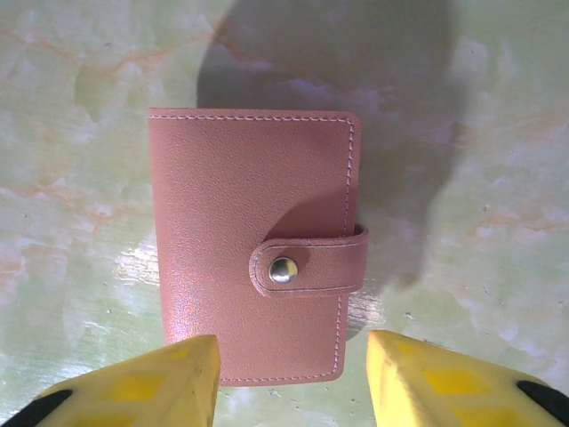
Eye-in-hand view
For the TCP to reach the wallet at (253, 240), what translation is needed in the TCP frame? Use mm. No need to be exact.
=> Left: 13 millimetres, up: 14 millimetres and forward: 36 millimetres
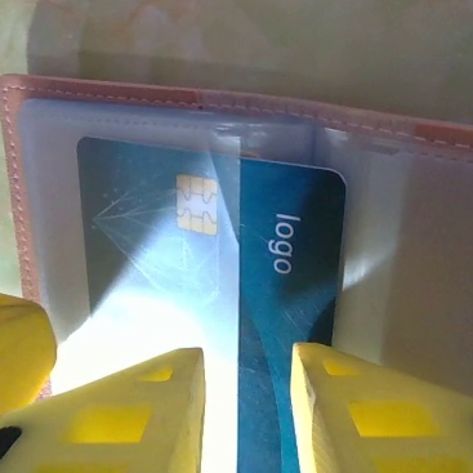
For the TCP to reach the teal credit card at (210, 231), what translation is needed in the TCP frame? Use mm. No need to be exact.
=> Left: 7 millimetres, up: 21 millimetres and forward: 15 millimetres
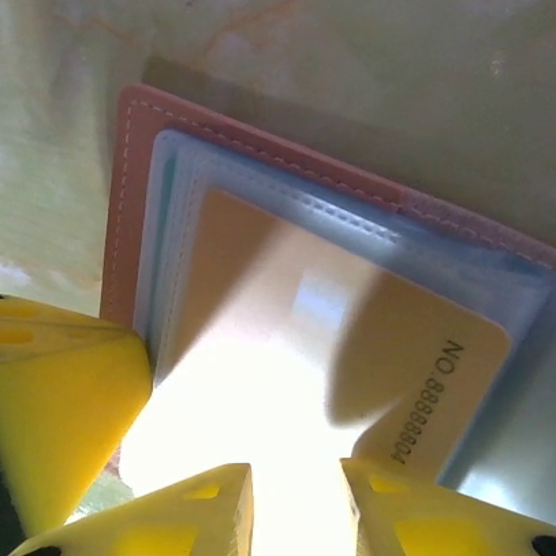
For the TCP to reach the yellowish credit card at (295, 334), what translation is needed in the TCP frame? Use mm. No need to be exact.
=> Right: 0 millimetres, up: 22 millimetres and forward: 15 millimetres
